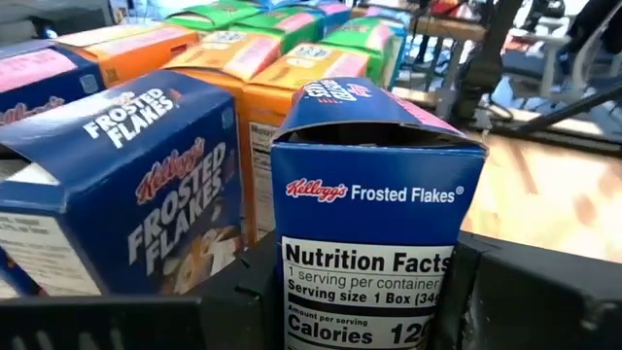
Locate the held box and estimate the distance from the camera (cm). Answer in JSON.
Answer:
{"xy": [374, 210], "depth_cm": 6.7}

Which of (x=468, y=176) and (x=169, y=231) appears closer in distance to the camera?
(x=468, y=176)

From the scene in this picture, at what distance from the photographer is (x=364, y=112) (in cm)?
7.4

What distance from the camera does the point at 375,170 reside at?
2.53 inches

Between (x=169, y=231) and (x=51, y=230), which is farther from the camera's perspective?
(x=169, y=231)

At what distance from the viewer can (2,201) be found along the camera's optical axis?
7.3 cm

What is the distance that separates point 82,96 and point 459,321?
0.165 m

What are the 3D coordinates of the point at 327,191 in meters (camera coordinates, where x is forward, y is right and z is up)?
(0.066, 0.003, -0.003)

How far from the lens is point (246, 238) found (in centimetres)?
18.7

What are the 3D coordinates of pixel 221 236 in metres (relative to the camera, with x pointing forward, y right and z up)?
(0.154, -0.045, -0.029)

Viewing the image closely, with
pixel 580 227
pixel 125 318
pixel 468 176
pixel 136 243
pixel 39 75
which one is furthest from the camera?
pixel 580 227

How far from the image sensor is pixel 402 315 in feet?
0.239

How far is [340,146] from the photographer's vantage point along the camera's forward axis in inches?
2.52

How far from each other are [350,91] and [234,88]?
0.070m

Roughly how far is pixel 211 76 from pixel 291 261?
0.109m

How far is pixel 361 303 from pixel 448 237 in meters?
0.025

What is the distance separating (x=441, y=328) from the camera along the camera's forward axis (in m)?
0.070

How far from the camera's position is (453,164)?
63mm
